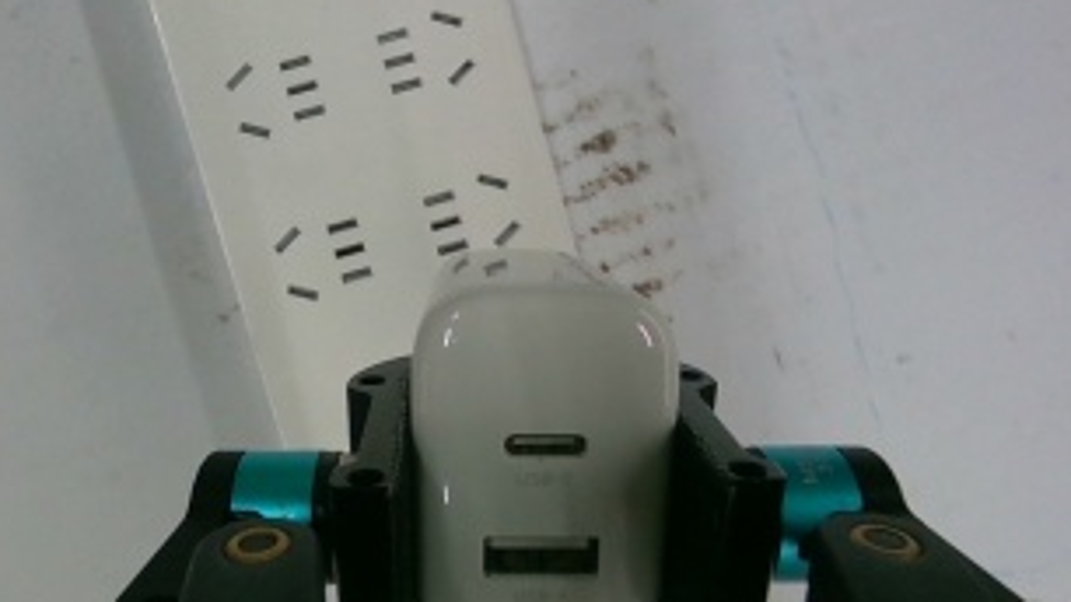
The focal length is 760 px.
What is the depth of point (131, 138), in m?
0.215
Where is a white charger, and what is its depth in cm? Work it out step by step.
Location: (544, 348)
Endpoints: (420, 469), (665, 485)
Size in pixels = sqrt((665 - 420)**2 + (485 - 469)**2) = 246 px
Actual size ~ 2.9 cm
Depth = focal length * actual size / size in pixels = 760 * 2.9 / 246 = 9.0 cm
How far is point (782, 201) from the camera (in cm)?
22.5
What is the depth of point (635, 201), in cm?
22.3
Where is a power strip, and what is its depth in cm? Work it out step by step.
Location: (358, 106)
Endpoints: (214, 208), (532, 112)
Size in pixels = sqrt((532 - 214)**2 + (208 - 112)**2) = 332 px
Actual size ~ 8.3 cm
Depth = focal length * actual size / size in pixels = 760 * 8.3 / 332 = 19.0 cm
